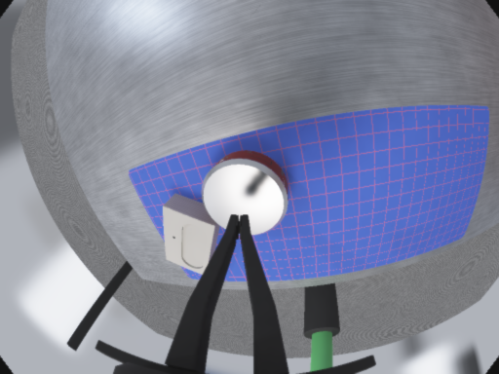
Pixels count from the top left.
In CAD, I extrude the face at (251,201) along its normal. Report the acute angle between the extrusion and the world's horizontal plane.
90 deg.
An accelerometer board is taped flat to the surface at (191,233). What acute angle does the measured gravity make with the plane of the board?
90 deg.
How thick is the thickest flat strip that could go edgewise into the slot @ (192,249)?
3.4 centimetres.
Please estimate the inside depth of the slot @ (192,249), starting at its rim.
0.4 centimetres.
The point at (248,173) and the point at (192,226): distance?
10.2 centimetres.
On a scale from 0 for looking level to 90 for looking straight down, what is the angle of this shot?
61 deg.
